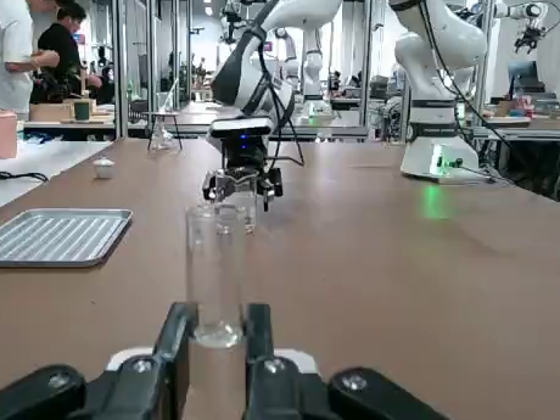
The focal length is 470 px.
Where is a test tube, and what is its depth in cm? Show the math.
Pixel: (213, 225)
Edges: (215, 203), (215, 347)
Size in the image = 347 − 203 = 144 px
True size ≈ 4.3 cm
Distance = focal length × true size ÷ size in the image = 470 × 4.3 ÷ 144 = 14.0 cm
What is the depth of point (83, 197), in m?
0.996
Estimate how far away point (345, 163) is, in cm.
144.7
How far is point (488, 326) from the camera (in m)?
0.498
